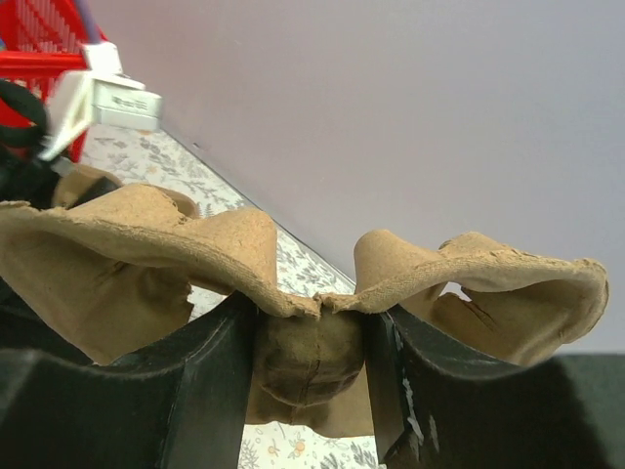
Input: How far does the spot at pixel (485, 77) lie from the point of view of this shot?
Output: Its depth is about 49.6 cm.
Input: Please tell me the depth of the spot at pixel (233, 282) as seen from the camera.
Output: It's about 10.3 cm away.
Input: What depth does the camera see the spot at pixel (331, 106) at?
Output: Maybe 61.0 cm.
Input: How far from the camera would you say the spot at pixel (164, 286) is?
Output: 14.8 cm, roughly.
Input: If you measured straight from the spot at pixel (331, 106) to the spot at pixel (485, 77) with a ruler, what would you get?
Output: Straight line: 22.7 cm.
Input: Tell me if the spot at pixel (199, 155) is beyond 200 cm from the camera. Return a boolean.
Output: false
